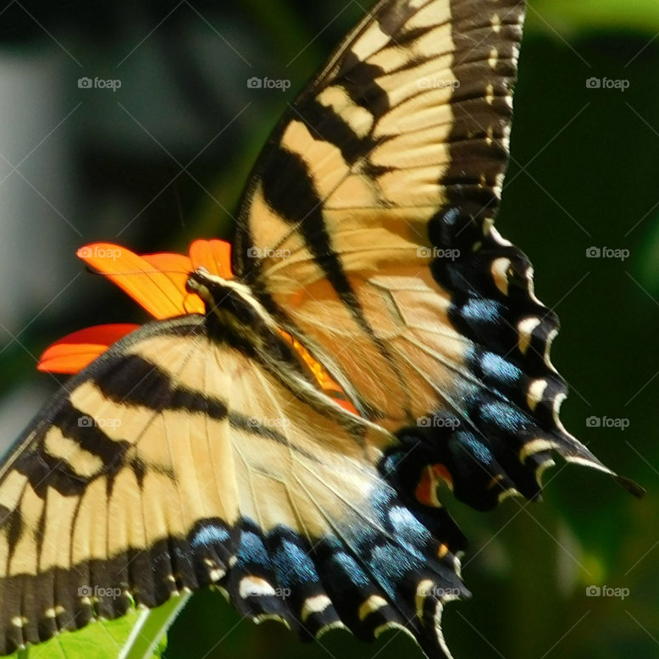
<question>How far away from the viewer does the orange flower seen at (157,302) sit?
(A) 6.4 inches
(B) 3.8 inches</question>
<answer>A</answer>
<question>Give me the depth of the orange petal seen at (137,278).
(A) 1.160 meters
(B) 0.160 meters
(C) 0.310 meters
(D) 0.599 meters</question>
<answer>B</answer>
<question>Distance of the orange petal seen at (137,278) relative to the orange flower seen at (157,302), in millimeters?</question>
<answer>3 millimeters</answer>
